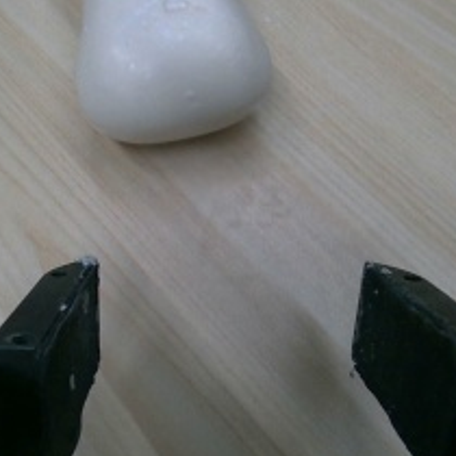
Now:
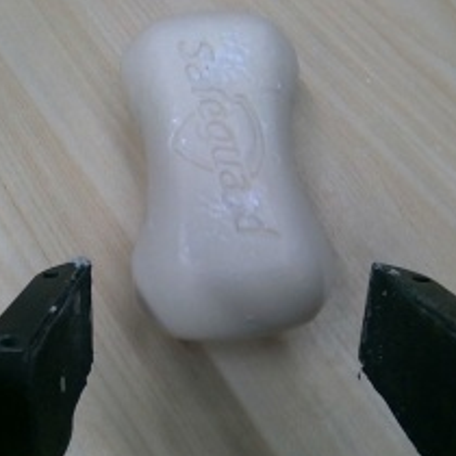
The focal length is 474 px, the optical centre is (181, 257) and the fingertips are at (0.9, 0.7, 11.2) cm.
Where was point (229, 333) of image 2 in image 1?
[174, 118]
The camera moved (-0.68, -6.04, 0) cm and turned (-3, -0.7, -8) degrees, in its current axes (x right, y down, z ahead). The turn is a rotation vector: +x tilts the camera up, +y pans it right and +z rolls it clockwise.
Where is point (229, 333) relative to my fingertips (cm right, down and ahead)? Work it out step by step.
Same point in image 1: (174, 118)
Lens distortion: small
With the camera's turn undone = (174, 118) rotated by (3, 0.7, 8) degrees = (201, 91)
Disparity in y = 91 - 333 = -242 px
Pixels from centre = 91 - 257 = -166 px
Depth = (focal length * move down - pixels from centre * move ahead) / disparity = (474 * (-6.04) - (-166) * 0) / (-242) = (-2862.96 - 0) / (-242) = -2862.96 / (-242) = 11.8 cm
Right of the camera = (x - centre x) * depth / focal length = (229 - 181) * 11.8 / 474 = 1.2 cm
Down from the camera = (y - centre y) * depth / focal length = (333 - 257) * 11.8 / 474 = 1.9 cm
Offset = (right, down, depth) - fingertips = (1.2, 1.9, 11.8) - (0.9, 0.7, 11.2) = (0.3, 1.2, 0.6) cm
If I closed now, would that point be between the fingertips? maybe
